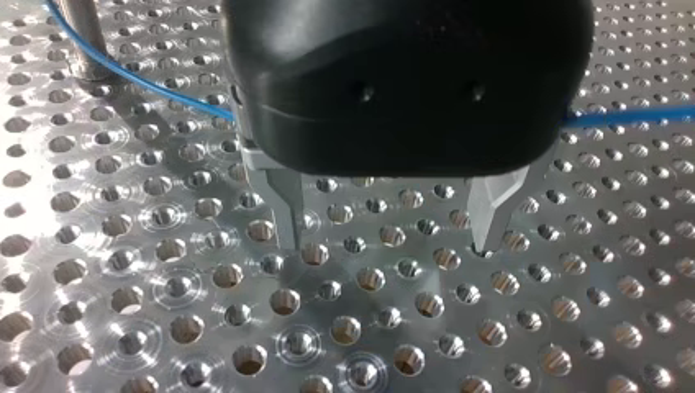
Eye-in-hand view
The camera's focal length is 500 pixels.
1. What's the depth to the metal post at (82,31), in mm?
190 mm.
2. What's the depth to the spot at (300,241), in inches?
6.5 in.
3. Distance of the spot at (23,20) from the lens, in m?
0.225 m.
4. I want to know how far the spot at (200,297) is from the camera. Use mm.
148 mm.
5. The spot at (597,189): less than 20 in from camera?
Yes.
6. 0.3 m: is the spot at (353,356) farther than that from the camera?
No.
